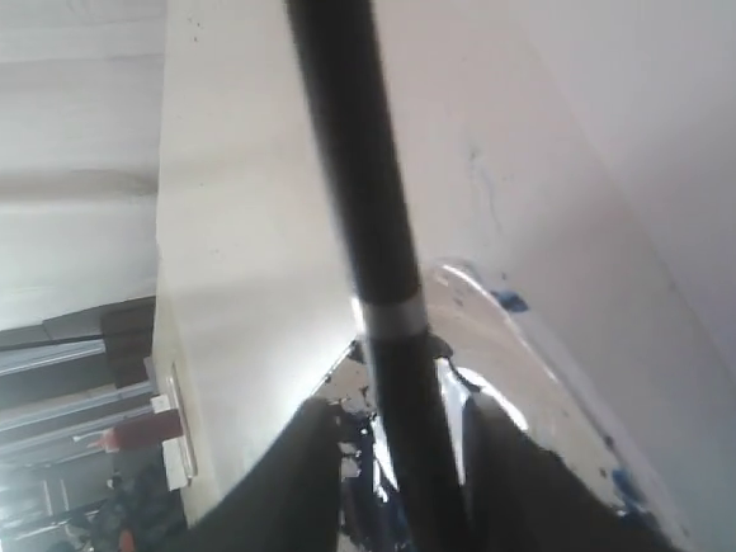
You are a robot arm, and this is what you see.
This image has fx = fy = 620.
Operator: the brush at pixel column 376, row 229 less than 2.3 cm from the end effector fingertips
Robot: no
